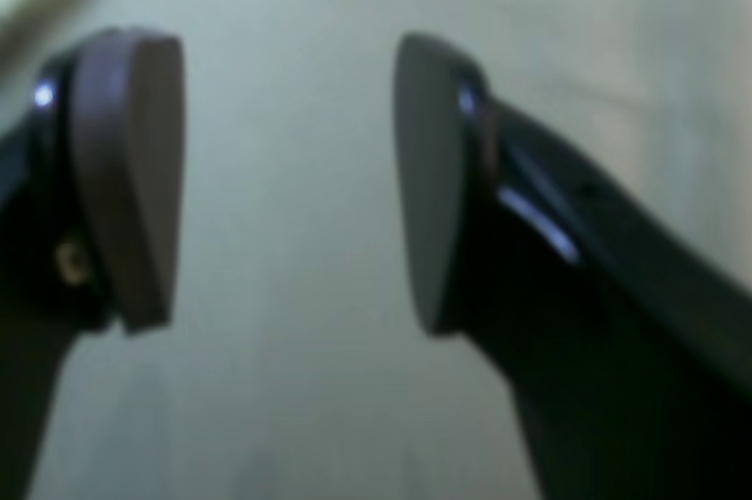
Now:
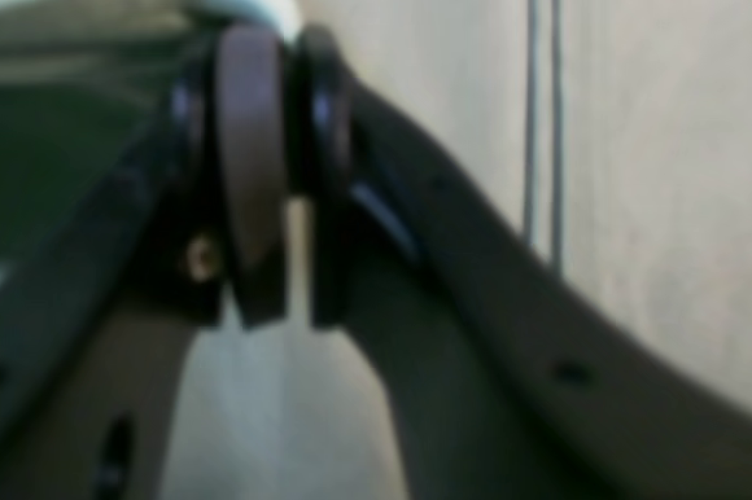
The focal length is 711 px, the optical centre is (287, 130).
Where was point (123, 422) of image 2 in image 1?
on the gripper
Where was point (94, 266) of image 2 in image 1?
on the gripper
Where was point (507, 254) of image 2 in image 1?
on the gripper
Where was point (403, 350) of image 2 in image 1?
on the gripper
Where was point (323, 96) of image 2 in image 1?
on the gripper
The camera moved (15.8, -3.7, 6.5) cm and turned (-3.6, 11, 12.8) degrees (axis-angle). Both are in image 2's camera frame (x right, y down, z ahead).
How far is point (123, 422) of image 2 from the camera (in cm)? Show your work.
Match in image 1: it moves with the camera, so can't triangulate
Depth ≈ 7.3 cm
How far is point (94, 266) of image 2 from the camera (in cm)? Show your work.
Match in image 1: it moves with the camera, so can't triangulate
Depth ≈ 7.1 cm
